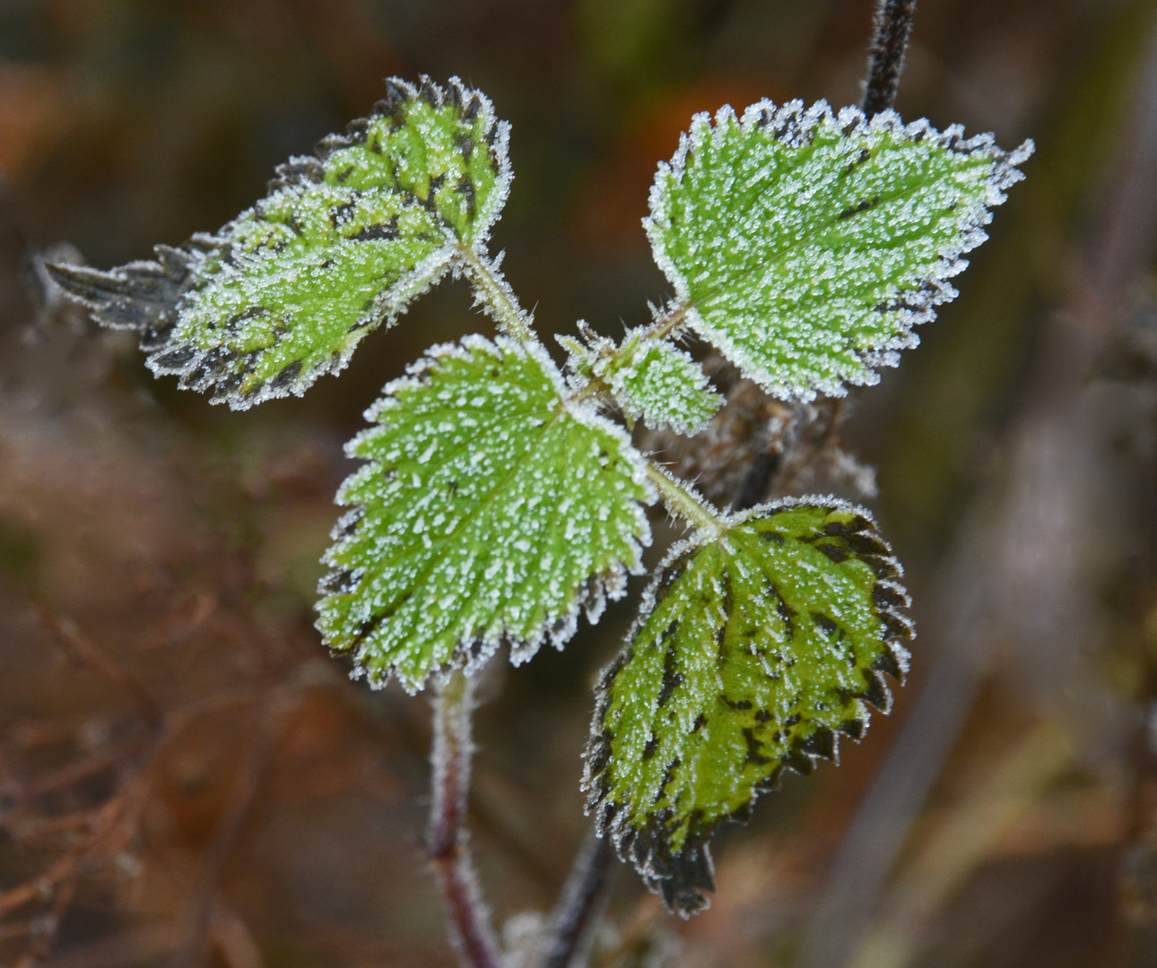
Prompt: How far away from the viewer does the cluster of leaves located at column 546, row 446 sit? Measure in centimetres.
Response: 11.1 centimetres

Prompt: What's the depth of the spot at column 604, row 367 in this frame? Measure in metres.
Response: 0.114 metres

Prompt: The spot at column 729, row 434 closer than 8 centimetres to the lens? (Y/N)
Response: N

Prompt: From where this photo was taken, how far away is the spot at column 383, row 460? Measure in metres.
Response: 0.108 metres

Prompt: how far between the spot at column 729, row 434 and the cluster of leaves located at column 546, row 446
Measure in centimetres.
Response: 3.4 centimetres

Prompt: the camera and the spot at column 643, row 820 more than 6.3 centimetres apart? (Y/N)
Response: Y

